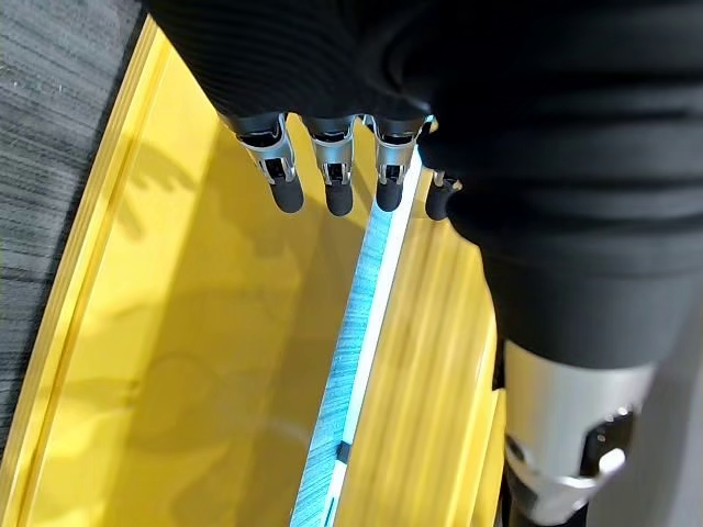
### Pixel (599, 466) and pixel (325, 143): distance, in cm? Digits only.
15

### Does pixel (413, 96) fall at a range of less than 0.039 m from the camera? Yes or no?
no

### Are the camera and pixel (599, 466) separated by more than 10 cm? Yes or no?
no

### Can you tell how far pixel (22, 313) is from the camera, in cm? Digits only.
40

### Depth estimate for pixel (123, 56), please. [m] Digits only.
0.43

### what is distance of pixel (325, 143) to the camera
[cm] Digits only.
15

